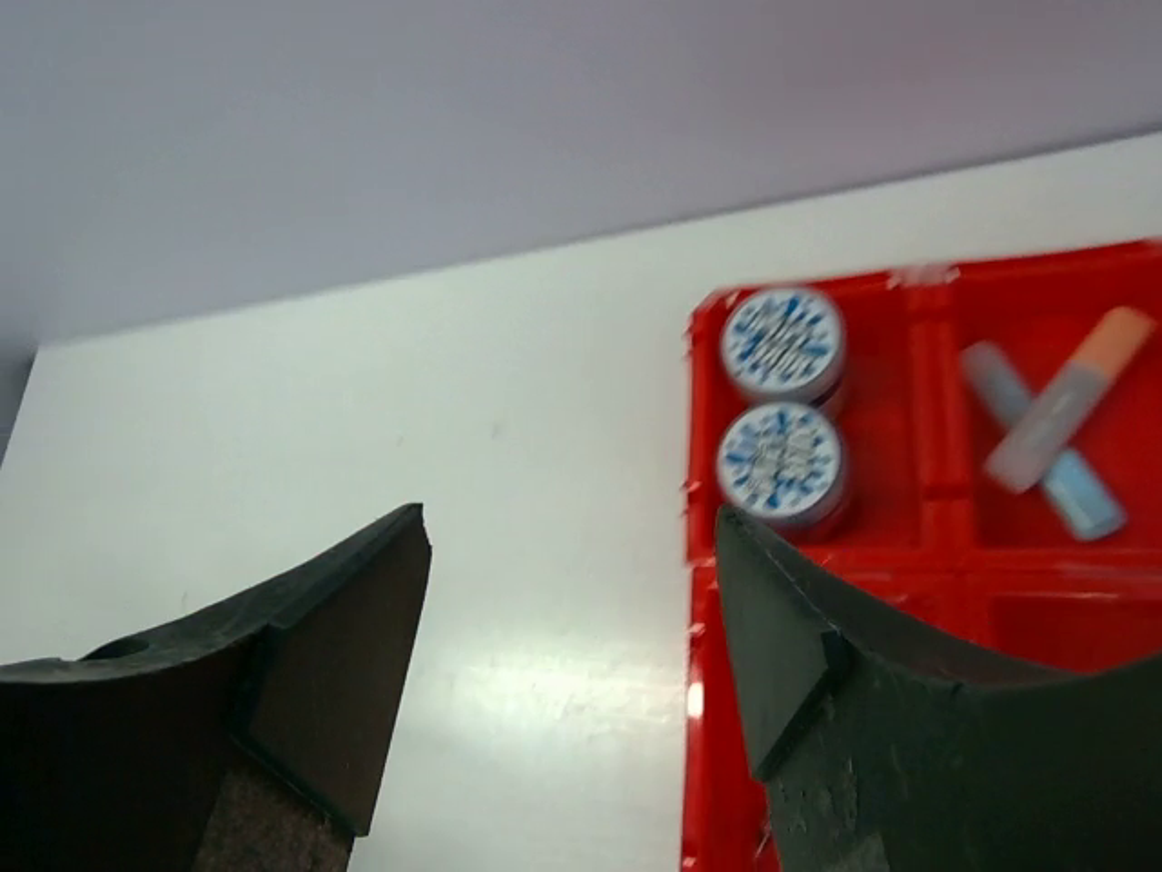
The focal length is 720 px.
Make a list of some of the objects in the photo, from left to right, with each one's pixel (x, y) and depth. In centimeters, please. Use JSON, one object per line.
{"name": "round white container", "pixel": [783, 464], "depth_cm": 35.5}
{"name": "round white container", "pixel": [788, 344], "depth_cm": 37.5}
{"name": "red plastic organizer tray", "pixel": [925, 533], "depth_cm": 31.5}
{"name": "gray and blue tube", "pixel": [1070, 485], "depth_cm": 35.3}

